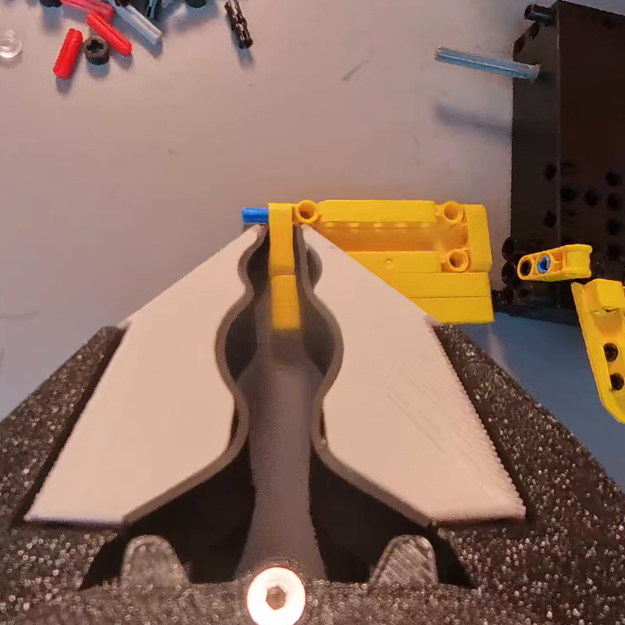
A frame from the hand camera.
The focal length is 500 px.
**Question:** What's the distance to the point at 90,108 from the camera position, in centimetres? Just the number.
**Answer:** 14.9

**Question:** Could you tell me how far apart the point at 308,98 and the point at 360,276 really are, in centimetres? Just the number.
**Answer:** 8.6

**Question:** How far do you reckon the point at 90,108 is from the point at 226,173, in centimetres? Just the number.
**Answer:** 4.6

**Question:** For this image, determine the depth of the point at 369,280. Measure in centimetres. Just the number.
**Answer:** 11.1

**Question:** Give me the depth of the point at 621,376. Measure in centimetres. Just the number.
**Answer:** 14.0

